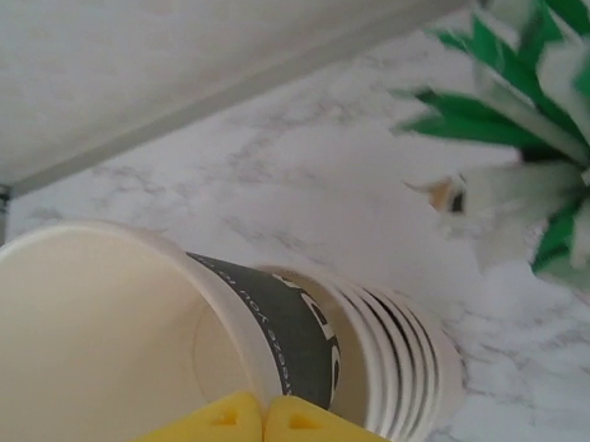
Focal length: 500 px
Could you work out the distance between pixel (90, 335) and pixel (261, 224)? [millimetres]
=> It comes to 295 mm.
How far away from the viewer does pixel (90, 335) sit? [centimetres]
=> Estimated at 14.3 cm.
